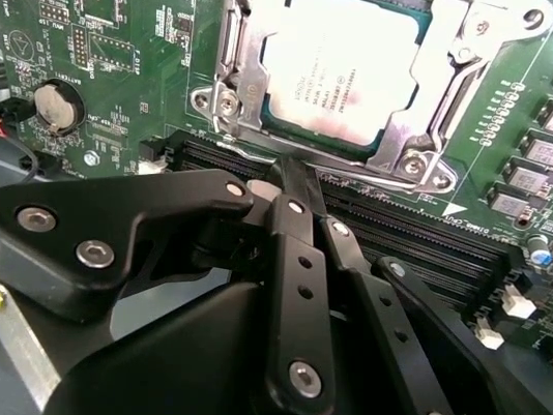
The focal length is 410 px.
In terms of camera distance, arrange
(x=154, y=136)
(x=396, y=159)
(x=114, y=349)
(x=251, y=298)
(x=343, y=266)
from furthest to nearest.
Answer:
(x=154, y=136) > (x=396, y=159) > (x=343, y=266) > (x=251, y=298) > (x=114, y=349)

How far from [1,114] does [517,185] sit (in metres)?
0.206

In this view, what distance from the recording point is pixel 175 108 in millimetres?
165

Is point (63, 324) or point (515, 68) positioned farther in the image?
point (515, 68)

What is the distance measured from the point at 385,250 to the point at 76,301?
0.428 ft

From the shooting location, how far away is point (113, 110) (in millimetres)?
175

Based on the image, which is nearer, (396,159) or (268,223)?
(268,223)

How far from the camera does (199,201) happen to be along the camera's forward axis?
10.2cm

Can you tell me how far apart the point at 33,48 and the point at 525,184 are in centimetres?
19.7

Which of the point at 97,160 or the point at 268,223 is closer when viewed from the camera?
the point at 268,223

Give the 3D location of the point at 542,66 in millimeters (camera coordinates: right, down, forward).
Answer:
(78, -41, 121)

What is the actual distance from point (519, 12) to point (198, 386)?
0.410 ft

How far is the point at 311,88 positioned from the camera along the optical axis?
0.448 feet

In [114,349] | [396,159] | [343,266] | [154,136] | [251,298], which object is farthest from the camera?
[154,136]

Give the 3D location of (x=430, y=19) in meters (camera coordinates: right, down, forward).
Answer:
(0.044, -0.054, 0.117)

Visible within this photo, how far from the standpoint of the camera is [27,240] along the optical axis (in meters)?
0.068

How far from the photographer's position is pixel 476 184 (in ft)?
0.482

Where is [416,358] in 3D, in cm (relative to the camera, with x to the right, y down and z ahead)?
(2.8, 3.1, 8.4)

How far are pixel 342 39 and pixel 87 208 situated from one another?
90 mm

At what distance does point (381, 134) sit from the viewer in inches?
5.55

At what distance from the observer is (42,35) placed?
0.539 feet

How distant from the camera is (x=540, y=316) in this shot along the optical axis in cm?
17.0

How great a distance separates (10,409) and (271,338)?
104 millimetres
